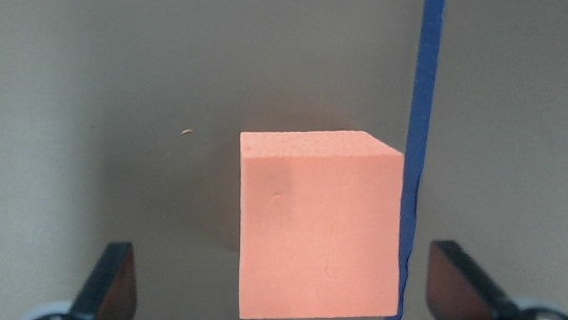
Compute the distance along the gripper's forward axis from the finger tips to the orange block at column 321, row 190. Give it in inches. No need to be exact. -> 1
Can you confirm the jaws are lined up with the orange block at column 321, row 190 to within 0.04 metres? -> Yes
